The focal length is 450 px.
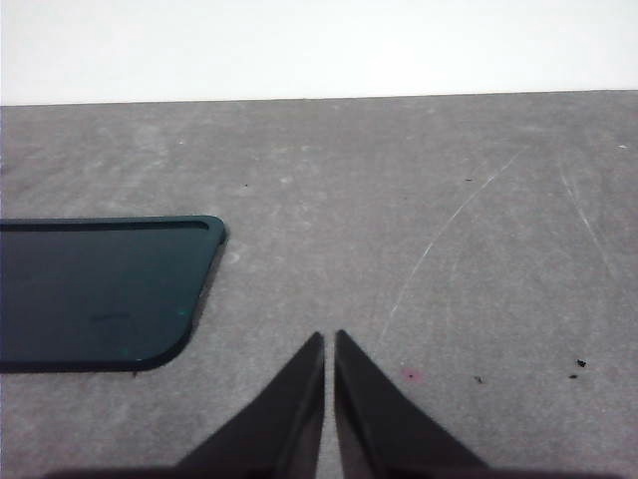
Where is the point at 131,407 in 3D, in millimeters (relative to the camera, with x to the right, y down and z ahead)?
(-104, 90, 241)

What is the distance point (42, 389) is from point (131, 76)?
550 mm

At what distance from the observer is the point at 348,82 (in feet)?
2.22

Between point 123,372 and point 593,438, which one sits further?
point 123,372

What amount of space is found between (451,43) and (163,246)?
0.51 m

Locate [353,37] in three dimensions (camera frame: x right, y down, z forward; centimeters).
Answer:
(3.8, -28.7, 64.4)

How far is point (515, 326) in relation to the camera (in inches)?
11.14

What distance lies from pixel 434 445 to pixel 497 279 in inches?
10.76

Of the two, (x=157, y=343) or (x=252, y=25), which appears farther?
(x=252, y=25)

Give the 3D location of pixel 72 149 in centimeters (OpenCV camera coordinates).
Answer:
(-30.9, -10.8, 54.9)

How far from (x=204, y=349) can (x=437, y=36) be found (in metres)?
0.56

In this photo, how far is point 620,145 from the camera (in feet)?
1.70

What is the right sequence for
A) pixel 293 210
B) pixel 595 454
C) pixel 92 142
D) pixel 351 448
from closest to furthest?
pixel 351 448 < pixel 595 454 < pixel 293 210 < pixel 92 142

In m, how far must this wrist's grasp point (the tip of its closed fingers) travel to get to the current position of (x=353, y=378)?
0.03

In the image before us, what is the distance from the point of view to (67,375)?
0.26 meters

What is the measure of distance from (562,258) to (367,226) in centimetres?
15.3

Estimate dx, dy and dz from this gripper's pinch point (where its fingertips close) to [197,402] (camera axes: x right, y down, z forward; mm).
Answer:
(-70, 59, 120)

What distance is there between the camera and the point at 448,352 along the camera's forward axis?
26.7 cm

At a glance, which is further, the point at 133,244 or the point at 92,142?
the point at 92,142

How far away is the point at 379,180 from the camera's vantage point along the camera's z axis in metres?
0.46

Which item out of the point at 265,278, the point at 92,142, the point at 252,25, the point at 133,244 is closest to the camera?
the point at 265,278

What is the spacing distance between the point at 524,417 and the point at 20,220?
1.392 feet

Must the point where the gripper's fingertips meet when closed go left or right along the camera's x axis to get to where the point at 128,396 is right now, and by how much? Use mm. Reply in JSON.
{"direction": "left", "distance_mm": 110}

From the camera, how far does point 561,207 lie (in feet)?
1.33

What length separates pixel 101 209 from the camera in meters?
0.42

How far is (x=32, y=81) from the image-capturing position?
67.9 centimetres

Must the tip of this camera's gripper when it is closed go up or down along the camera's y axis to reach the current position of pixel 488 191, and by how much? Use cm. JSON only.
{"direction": "up", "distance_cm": 7.5}
